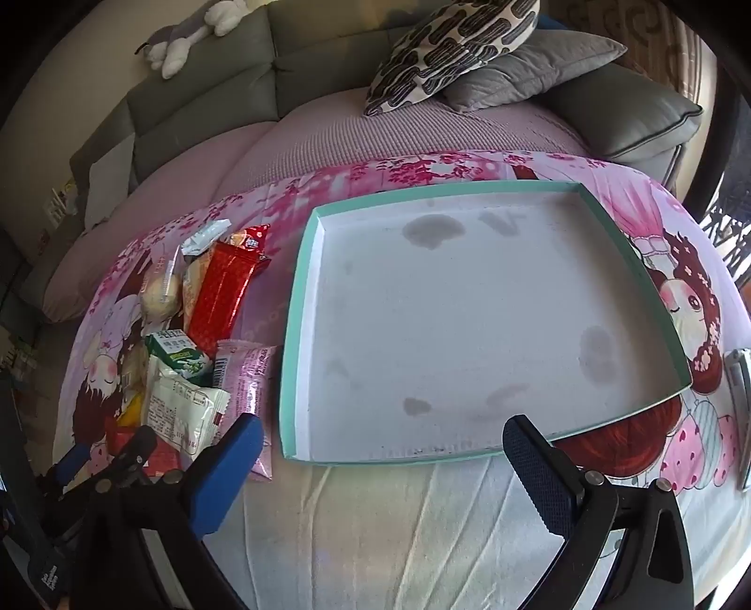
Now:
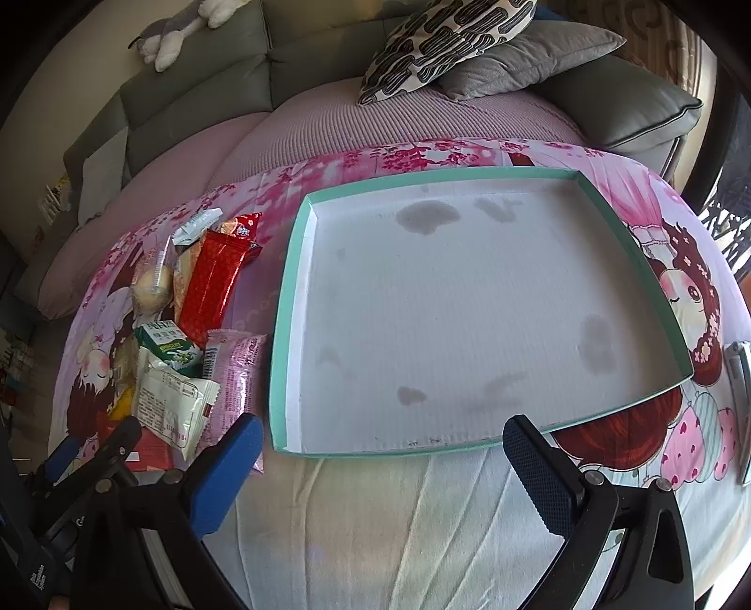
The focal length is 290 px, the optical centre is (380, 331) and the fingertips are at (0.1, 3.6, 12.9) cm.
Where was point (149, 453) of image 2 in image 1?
[157, 458]
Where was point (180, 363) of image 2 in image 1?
[190, 372]
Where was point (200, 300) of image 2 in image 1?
[209, 310]
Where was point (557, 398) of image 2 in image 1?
[558, 408]
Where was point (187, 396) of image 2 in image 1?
[197, 405]
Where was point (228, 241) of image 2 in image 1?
[237, 253]
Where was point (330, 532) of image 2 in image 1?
[336, 538]
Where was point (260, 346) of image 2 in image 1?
[270, 357]
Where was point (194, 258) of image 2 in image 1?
[203, 269]
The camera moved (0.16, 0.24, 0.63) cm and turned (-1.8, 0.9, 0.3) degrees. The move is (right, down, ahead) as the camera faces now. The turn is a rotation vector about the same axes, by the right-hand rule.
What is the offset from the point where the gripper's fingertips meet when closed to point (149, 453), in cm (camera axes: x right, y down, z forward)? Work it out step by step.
Match in image 1: (157, 458)
Lens distortion: too large to triangulate
Depth ≈ 16.4 cm
Right of the camera ≈ -18.9 cm
Down from the camera ≈ 10.0 cm
From the fingertips = (right, down, depth) − fingertips = (-18.9, 10.0, 16.4) − (0.1, 3.6, 12.9) = (-19.0, 6.4, 3.5) cm
Is that point where the fingertips would close? no
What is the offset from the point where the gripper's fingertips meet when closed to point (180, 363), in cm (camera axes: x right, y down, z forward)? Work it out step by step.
Match in image 1: (190, 372)
Lens distortion: too large to triangulate
Depth ≈ 18.8 cm
Right of the camera ≈ -15.8 cm
Down from the camera ≈ 2.6 cm
From the fingertips = (right, down, depth) − fingertips = (-15.8, 2.6, 18.8) − (0.1, 3.6, 12.9) = (-15.9, -1.0, 5.9) cm
Is that point where the fingertips would close? no
